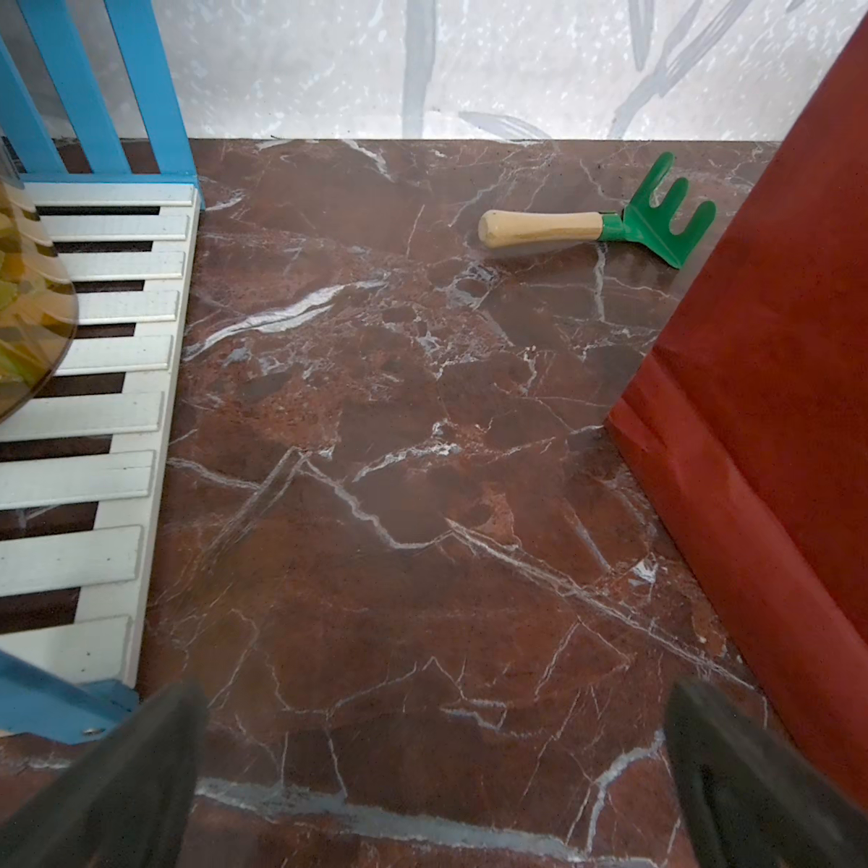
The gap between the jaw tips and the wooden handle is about 28.1 cm.
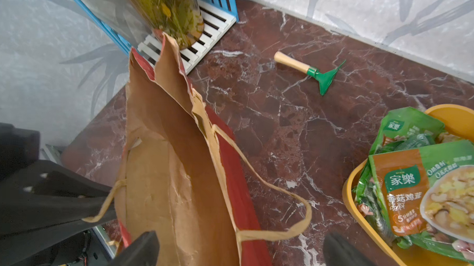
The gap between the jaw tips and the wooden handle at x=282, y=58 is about 42.3 cm.
